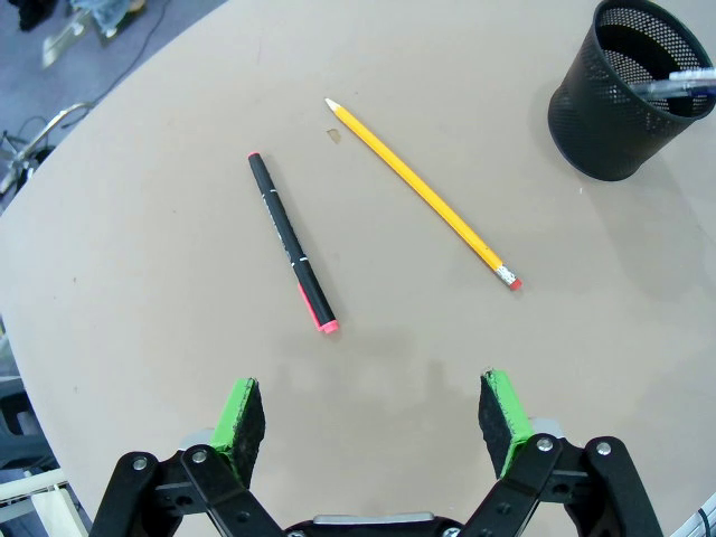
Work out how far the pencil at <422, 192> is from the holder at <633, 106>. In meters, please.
The Euclidean distance from the pencil at <422, 192> to the holder at <633, 106> measures 0.139 m.

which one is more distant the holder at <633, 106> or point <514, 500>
Comparing point <514, 500> and the holder at <633, 106>, the more distant object is the holder at <633, 106>.

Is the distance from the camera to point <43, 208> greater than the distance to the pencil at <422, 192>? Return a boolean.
true

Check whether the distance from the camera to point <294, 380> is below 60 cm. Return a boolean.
true

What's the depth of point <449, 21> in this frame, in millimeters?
Relative to the camera, point <449, 21> sits at a depth of 267 mm.

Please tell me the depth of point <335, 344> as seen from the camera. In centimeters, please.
The distance from the camera to point <335, 344> is 25.2 cm.

